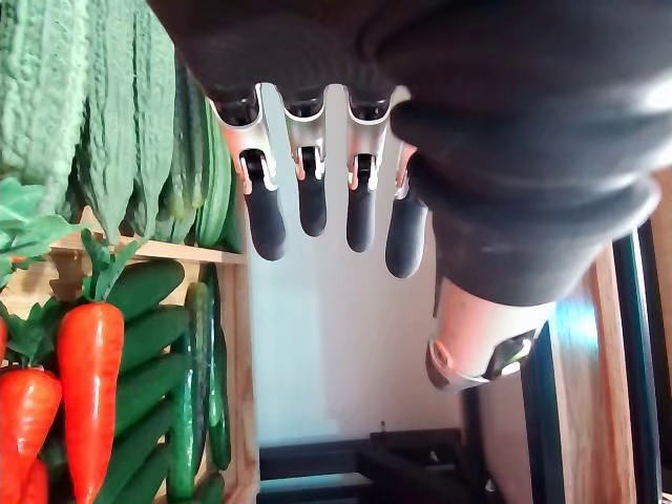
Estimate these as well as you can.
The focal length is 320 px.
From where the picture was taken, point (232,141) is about 11 cm away.
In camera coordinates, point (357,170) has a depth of 15 cm.
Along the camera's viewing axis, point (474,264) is 7 cm out.
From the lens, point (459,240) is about 7 cm away.
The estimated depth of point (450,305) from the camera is 8 cm.
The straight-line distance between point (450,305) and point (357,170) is 9 cm.
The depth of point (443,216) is 7 cm.
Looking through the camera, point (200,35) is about 7 cm away.
